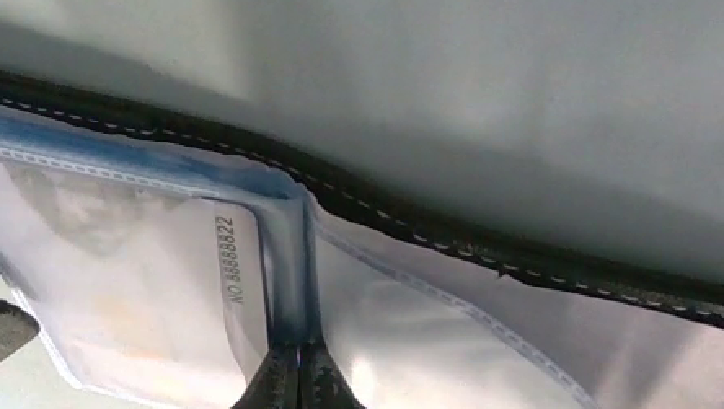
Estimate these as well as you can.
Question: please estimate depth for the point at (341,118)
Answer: About 3.8 inches

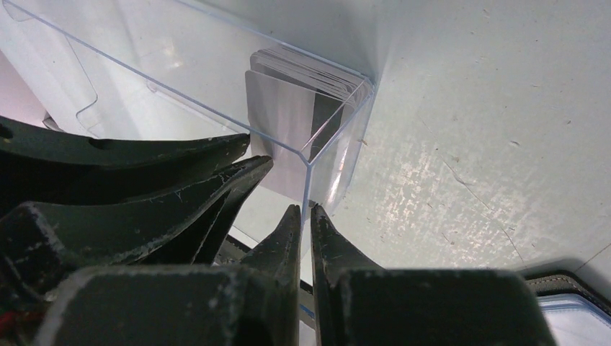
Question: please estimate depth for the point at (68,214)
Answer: About 3.0 inches

